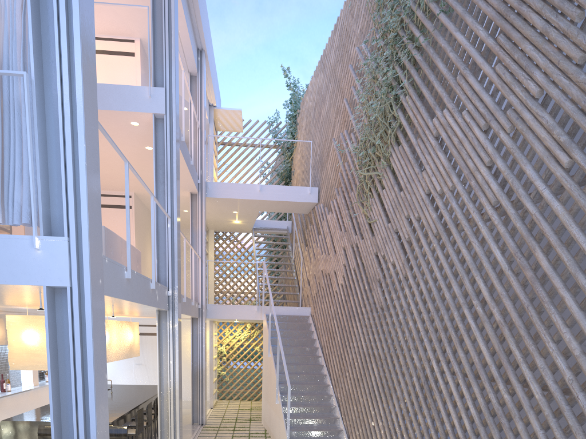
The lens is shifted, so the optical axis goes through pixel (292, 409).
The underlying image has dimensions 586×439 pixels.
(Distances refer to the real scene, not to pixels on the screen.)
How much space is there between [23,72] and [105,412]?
1136 millimetres

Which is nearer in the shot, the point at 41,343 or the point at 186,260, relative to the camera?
the point at 41,343

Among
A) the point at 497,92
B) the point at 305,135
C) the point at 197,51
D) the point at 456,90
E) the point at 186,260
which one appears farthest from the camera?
the point at 186,260

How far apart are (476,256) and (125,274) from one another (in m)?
1.73

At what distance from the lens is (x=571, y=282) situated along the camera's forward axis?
339 cm

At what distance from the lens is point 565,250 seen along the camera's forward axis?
1.66 meters

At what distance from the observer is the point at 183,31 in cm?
421

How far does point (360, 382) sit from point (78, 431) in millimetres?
2489

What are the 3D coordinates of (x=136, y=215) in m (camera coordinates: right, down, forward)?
(-1.75, -2.15, 5.25)

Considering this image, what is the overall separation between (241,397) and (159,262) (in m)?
4.18

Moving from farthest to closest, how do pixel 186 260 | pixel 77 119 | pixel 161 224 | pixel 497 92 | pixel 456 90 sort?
pixel 186 260 > pixel 161 224 > pixel 456 90 > pixel 497 92 > pixel 77 119

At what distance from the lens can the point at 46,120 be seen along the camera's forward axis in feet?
5.27

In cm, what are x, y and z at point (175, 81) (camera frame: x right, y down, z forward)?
(-80, -225, 324)

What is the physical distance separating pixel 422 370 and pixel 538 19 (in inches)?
62.9

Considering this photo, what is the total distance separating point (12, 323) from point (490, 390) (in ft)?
11.1

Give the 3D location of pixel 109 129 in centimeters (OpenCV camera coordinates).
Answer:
(-137, -209, 352)

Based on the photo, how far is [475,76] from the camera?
2225mm

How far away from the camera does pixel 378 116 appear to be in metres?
3.05

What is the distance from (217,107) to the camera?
6.07 meters

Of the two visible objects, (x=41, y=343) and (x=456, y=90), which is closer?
(x=456, y=90)

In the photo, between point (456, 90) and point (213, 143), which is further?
point (213, 143)

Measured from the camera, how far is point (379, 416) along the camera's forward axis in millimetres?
3422

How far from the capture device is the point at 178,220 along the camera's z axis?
3413 millimetres
